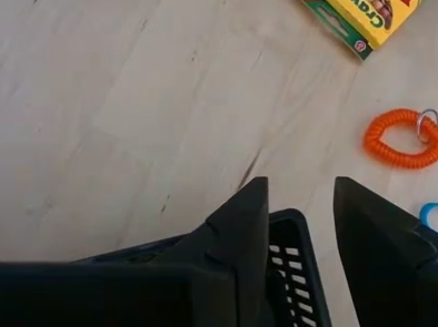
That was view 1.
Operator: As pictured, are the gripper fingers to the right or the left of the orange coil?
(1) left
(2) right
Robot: (1)
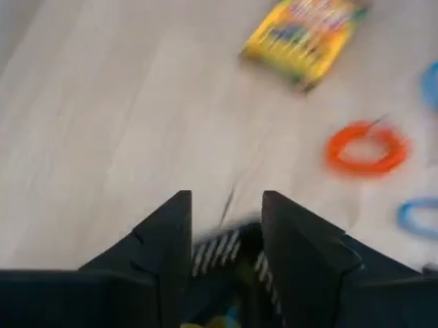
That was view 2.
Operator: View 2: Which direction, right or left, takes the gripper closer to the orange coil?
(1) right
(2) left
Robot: (1)
